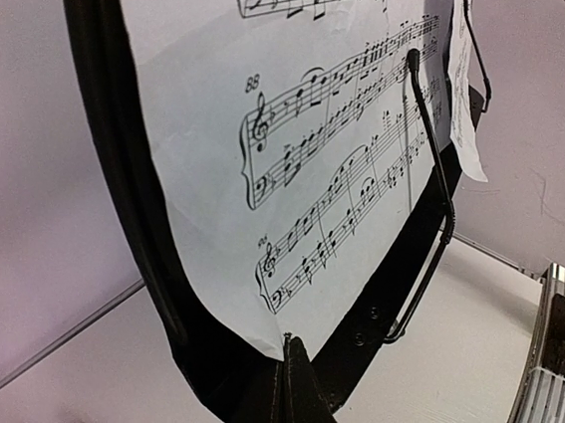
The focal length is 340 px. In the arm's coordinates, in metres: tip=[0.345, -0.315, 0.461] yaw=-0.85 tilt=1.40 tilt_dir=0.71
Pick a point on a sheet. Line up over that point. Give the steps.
Sheet: pixel (291, 156)
Where the gripper would land: (282, 353)
Offset right in the picture: about 0.001 m
Offset up in the picture: about 0.023 m
Picture right, in the arm's axes = (cos(yaw), sin(yaw)) = (cos(-0.85), sin(-0.85)) = (0.660, -0.751)
Picture up, in the arm's axes = (-sin(yaw), cos(yaw)) = (0.751, 0.660)
Move = offset right * picture right + offset up * picture up = 0.001 * (0.660, -0.751) + 0.023 * (0.751, 0.660) = (0.018, 0.014) m
Goal = tip + move = (0.345, -0.315) + (0.018, 0.014) = (0.363, -0.301) m
Distance to move = sqrt(0.018^2 + 0.014^2) = 0.023 m
Lined up to begin with (within 0.02 m)? 0.023 >= 0.02, so no
